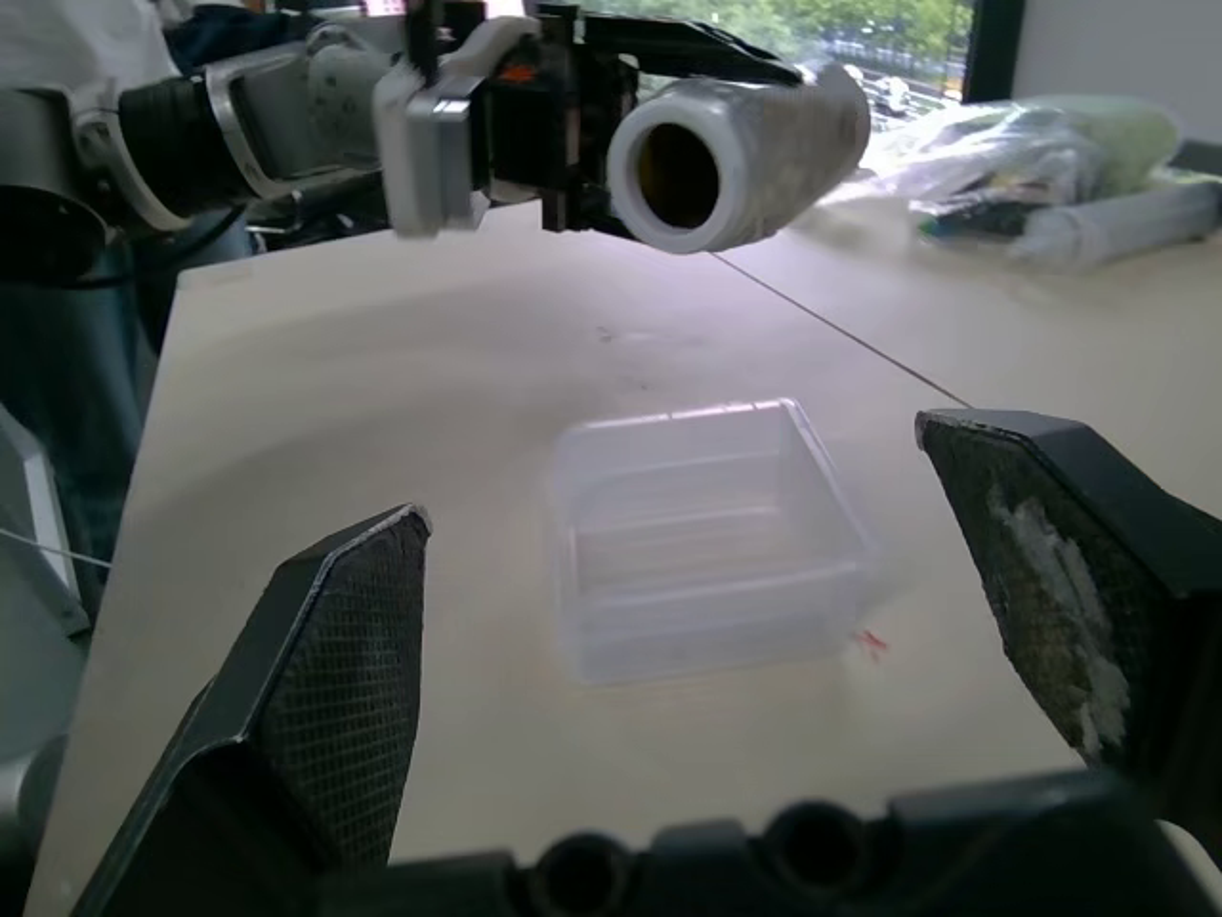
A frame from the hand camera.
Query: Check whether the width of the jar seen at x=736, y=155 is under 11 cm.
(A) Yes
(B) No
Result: (A) Yes
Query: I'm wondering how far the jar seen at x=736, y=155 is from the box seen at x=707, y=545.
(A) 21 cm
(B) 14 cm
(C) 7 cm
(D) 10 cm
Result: (B) 14 cm
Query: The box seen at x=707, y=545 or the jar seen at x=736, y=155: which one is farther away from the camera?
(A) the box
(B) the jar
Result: (A) the box
